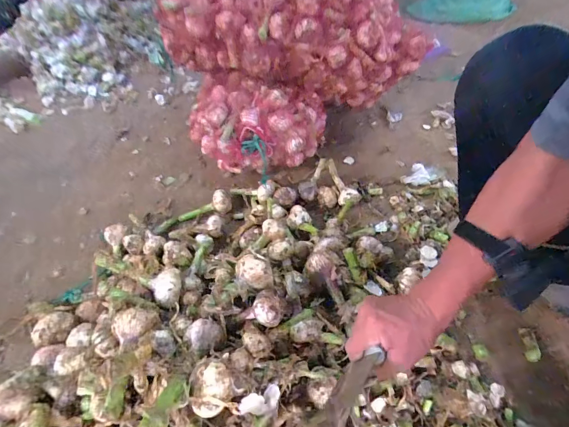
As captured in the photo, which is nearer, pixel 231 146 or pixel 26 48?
pixel 231 146

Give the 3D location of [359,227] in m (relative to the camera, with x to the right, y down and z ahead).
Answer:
(0.173, 0.033, 0.733)

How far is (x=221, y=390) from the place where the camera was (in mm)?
334

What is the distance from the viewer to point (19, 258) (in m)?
0.77

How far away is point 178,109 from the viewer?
3.897 ft

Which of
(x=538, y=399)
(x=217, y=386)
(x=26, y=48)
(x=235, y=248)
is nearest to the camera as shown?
(x=217, y=386)

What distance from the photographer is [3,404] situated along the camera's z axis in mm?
465

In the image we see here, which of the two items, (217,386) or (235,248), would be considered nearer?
(217,386)

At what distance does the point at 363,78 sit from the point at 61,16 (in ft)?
3.94

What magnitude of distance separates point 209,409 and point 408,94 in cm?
117.1

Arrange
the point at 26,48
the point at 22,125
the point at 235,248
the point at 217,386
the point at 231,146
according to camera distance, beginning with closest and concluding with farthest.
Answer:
1. the point at 217,386
2. the point at 235,248
3. the point at 231,146
4. the point at 22,125
5. the point at 26,48

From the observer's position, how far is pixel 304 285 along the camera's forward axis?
530 millimetres

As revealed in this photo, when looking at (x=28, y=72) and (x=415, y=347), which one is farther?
(x=28, y=72)

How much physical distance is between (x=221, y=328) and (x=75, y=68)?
1.29 meters

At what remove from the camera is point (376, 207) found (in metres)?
0.77

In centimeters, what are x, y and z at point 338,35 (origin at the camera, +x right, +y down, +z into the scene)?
(12.4, -40.8, 72.7)

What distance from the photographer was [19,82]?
1.33 m

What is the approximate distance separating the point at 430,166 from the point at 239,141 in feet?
1.71

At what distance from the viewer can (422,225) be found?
70.9cm

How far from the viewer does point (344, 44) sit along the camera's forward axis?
0.73 metres

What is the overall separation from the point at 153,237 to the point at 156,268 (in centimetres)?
8.0

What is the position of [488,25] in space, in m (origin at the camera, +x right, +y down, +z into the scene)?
(1.001, -0.923, 1.552)

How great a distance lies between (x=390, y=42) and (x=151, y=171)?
72.6 centimetres
